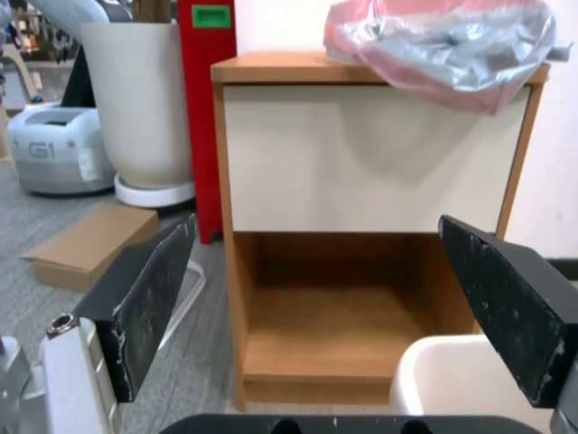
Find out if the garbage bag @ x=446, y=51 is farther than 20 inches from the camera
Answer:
No.
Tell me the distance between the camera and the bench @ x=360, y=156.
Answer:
14.2 inches.
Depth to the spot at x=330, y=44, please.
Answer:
13.4 inches.
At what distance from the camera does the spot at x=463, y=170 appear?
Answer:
14.3 inches.
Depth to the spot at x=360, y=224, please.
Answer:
15.4 inches.
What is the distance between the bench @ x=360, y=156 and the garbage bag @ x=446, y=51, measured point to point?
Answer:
4.8 inches.
